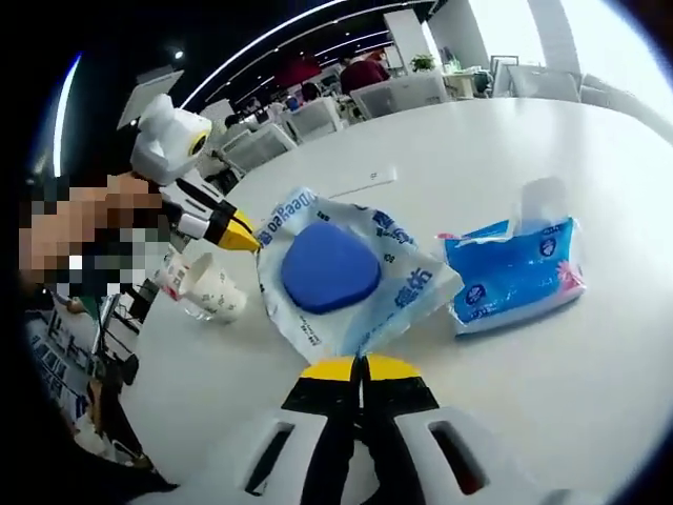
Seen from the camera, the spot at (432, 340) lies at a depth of 17 centimetres.
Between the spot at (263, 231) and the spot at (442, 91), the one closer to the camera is the spot at (263, 231).
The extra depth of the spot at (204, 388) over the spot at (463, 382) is 7 centimetres.
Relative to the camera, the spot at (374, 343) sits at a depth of 13 centimetres.
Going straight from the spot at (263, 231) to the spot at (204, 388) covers 23 centimetres.
